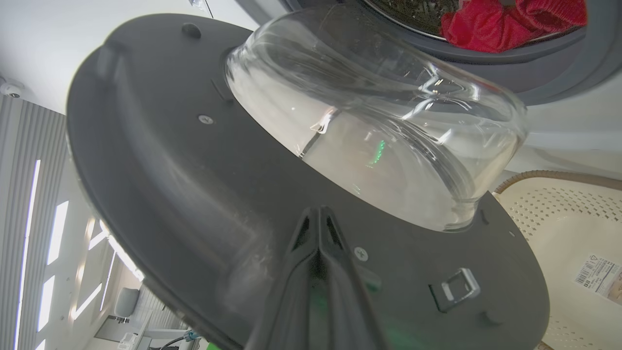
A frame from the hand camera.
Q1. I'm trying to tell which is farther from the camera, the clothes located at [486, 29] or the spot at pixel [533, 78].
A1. The clothes located at [486, 29]

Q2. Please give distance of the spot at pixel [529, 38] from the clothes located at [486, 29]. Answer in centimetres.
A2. Approximately 4.7 cm

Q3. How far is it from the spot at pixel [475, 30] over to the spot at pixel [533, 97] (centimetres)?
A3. Approximately 11.2 cm

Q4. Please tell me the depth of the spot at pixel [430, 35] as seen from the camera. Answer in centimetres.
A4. Approximately 32.6 cm

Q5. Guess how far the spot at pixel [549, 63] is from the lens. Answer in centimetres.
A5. Approximately 21.6 cm

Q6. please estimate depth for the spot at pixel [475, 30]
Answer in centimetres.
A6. Approximately 27.7 cm

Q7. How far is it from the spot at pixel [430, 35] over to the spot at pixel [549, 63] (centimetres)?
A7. Approximately 15.9 cm

